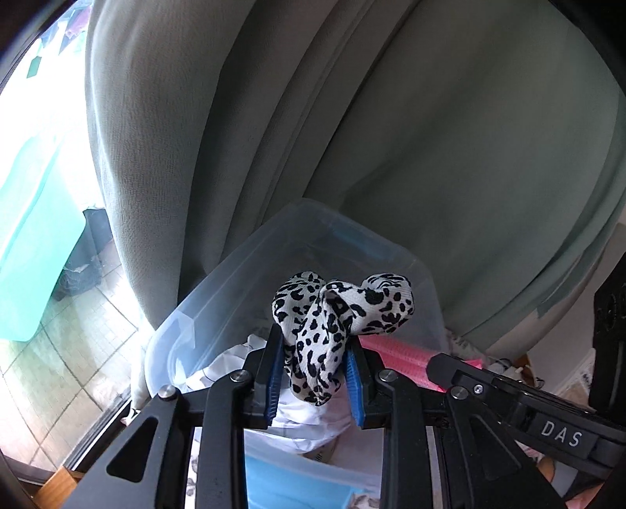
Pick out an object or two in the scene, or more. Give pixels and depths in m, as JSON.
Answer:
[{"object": "leopard-print scrunchie", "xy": [336, 313], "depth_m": 0.109}]

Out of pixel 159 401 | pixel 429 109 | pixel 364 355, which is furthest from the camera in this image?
pixel 429 109

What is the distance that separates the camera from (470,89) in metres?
0.23

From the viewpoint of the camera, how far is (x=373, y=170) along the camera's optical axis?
34.6 centimetres

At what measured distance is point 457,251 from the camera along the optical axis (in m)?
0.38

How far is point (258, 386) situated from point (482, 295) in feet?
1.63

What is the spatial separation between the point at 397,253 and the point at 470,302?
0.833 feet

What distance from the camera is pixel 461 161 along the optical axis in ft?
0.97

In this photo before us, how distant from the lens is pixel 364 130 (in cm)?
30.8

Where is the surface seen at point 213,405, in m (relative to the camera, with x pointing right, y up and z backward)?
(-0.032, -0.045, -0.064)

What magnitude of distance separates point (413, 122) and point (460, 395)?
358mm

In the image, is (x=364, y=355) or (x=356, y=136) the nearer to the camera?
(x=364, y=355)

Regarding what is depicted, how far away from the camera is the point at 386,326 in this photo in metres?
0.11

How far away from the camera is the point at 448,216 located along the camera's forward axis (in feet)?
1.16

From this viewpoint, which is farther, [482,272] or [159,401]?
[482,272]

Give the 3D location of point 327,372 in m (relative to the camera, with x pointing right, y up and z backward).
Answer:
(0.007, -0.047, -0.098)

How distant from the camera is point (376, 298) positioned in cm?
11.1

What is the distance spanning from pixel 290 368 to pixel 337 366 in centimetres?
2.4
